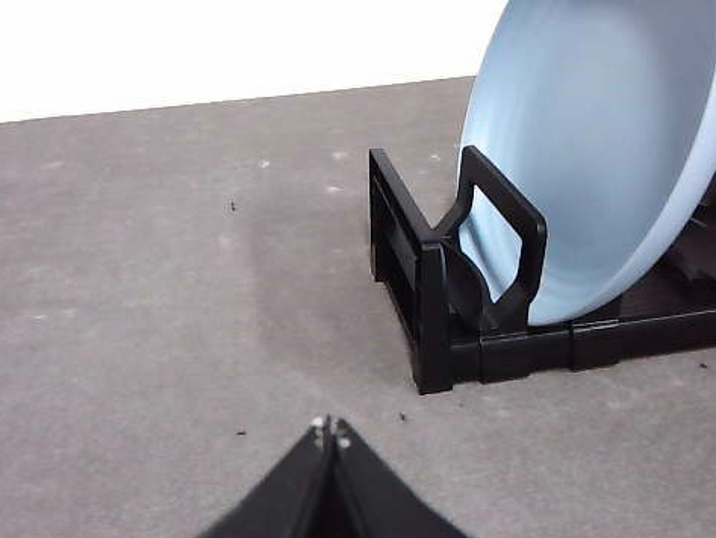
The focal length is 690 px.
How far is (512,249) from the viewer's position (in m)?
0.373

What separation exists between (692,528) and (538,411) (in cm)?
7.6

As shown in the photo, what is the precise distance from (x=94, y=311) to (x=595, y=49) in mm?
301

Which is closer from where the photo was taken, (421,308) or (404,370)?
(421,308)

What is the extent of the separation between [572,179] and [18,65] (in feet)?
1.963

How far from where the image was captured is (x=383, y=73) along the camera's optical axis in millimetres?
771

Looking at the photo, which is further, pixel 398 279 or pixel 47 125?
pixel 47 125

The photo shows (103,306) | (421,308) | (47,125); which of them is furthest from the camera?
(47,125)

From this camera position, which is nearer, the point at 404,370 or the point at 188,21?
the point at 404,370

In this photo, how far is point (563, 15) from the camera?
0.372 m

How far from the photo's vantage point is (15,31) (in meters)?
0.689

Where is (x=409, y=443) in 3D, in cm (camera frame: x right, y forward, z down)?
(2.2, 29.0, 7.4)

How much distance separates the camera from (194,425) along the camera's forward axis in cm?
30.4

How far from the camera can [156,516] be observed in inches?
10.25

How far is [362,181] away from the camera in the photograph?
535 mm

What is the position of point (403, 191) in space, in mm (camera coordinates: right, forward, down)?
(22, 331, -37)

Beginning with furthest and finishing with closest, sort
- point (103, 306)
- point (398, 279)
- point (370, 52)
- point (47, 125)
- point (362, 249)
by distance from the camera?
point (370, 52), point (47, 125), point (362, 249), point (103, 306), point (398, 279)

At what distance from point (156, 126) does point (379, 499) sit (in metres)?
0.640

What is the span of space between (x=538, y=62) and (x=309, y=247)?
174mm

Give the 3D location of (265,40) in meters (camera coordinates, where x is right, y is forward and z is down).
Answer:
(-0.097, 0.734, -0.240)

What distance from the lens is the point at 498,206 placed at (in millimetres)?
341

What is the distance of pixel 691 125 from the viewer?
259 mm

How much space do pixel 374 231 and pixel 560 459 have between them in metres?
0.173
